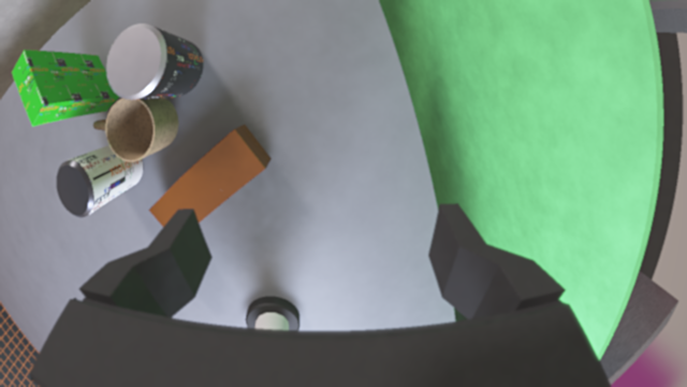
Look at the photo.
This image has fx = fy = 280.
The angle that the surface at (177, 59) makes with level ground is 90 degrees.
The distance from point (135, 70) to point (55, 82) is 4.7 inches.
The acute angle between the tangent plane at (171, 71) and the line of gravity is 0 degrees.
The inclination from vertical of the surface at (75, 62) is 0 degrees.
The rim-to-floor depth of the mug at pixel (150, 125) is 2.5 inches.
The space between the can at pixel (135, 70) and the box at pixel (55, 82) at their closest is 2.5 inches.
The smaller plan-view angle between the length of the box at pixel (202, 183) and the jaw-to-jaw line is 34 degrees.
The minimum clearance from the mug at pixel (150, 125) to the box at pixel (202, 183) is 1.8 inches.
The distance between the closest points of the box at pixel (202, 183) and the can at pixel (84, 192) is 1.8 inches.
